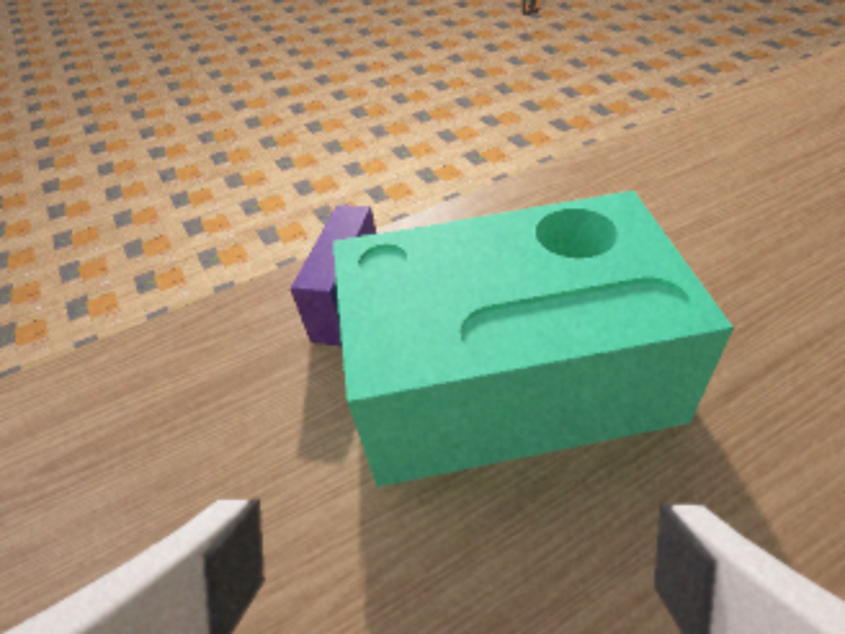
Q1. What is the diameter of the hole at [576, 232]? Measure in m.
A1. Roughly 0.046 meters.

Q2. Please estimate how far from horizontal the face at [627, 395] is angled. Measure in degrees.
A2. Roughly 90 deg.

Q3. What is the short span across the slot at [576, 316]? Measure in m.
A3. Roughly 0.037 meters.

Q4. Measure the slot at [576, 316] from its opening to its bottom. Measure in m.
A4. Roughly 0.004 meters.

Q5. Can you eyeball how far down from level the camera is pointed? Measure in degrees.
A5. Roughly 45 deg.

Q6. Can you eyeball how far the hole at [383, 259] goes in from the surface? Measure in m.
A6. Roughly 0.003 meters.

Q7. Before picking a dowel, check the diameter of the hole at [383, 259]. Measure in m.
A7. Roughly 0.027 meters.

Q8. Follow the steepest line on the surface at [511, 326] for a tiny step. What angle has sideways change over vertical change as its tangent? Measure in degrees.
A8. Roughly 90 deg.

